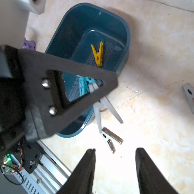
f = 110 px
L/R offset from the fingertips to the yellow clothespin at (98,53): left by 44 millimeters
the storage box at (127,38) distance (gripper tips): 172 millimeters
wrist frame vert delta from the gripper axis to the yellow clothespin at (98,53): up by 55 millimeters
